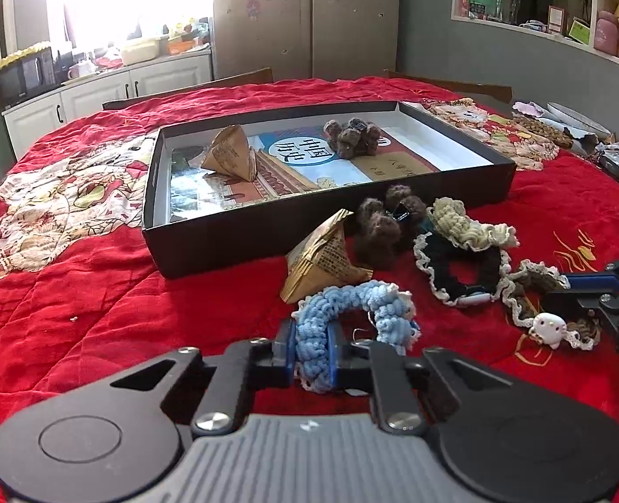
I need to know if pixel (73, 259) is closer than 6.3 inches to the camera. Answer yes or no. no
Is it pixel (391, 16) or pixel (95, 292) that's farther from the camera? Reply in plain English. Between pixel (391, 16) and pixel (95, 292), the more distant from the lens is pixel (391, 16).
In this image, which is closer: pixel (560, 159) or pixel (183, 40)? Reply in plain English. When pixel (560, 159) and pixel (183, 40) are compared by distance to the camera, the closer is pixel (560, 159).
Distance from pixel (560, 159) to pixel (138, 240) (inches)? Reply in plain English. Going straight from pixel (138, 240) to pixel (560, 159) covers 22.6 inches.
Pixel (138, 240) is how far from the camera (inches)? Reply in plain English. The camera is separated from pixel (138, 240) by 9.3 inches.
